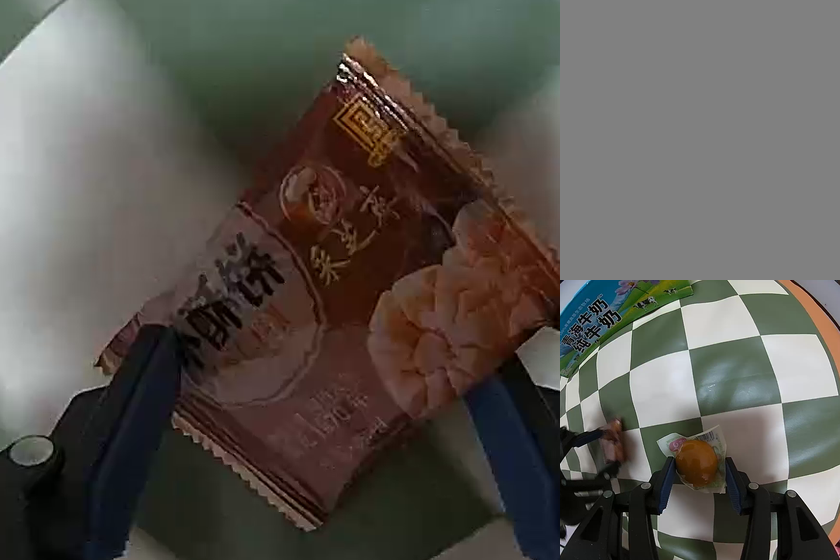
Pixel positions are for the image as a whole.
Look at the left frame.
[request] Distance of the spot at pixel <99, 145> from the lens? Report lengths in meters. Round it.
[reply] I'd say 0.13 meters.
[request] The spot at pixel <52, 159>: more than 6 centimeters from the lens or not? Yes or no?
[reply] Yes.
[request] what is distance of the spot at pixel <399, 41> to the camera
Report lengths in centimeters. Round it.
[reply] 11 centimeters or so.
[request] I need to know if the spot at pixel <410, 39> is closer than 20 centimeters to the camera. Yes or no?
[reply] Yes.
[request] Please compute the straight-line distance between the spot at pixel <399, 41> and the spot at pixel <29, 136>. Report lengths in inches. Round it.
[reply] Around 4 inches.
